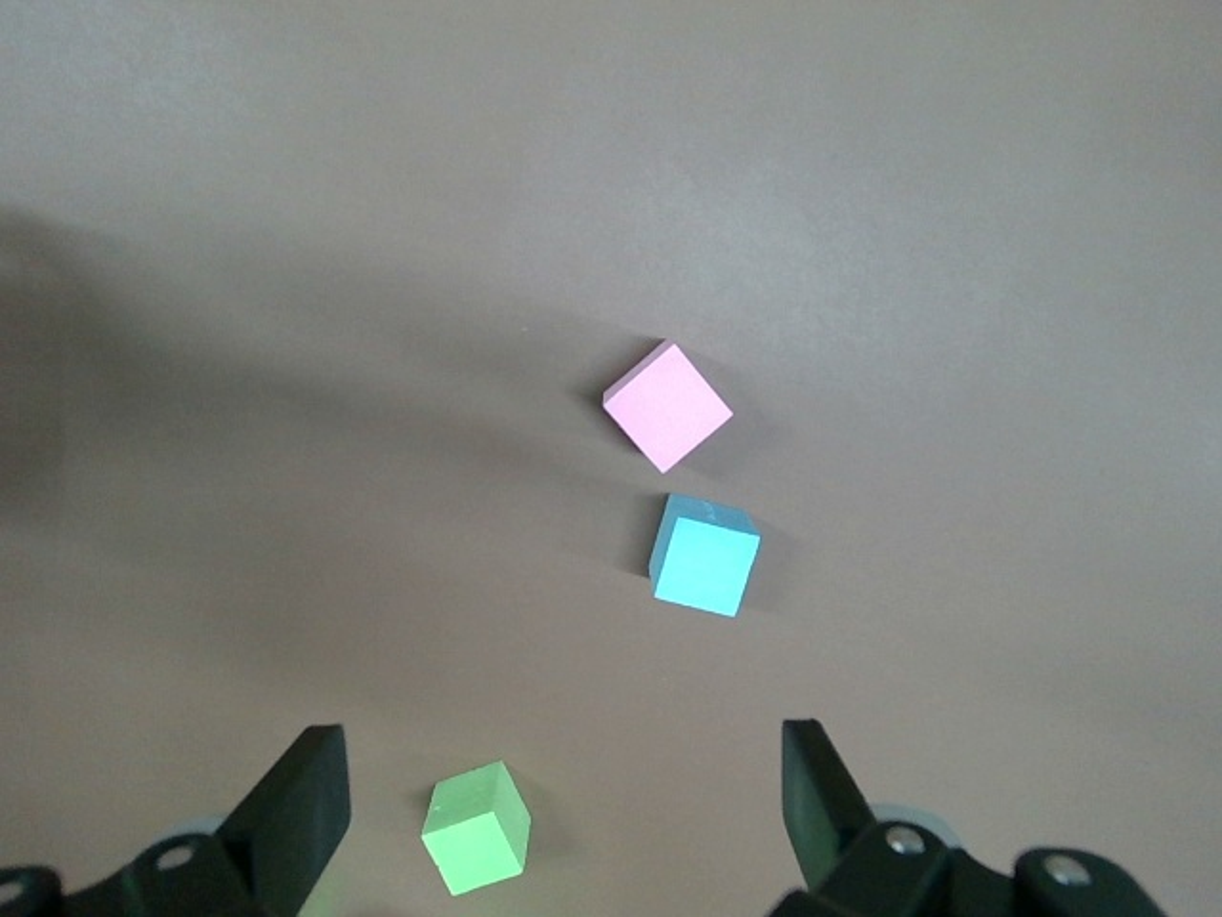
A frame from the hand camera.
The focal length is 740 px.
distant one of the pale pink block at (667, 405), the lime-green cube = lime-green cube
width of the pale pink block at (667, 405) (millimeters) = 60
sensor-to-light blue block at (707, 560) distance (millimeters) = 498
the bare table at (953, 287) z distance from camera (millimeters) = 513
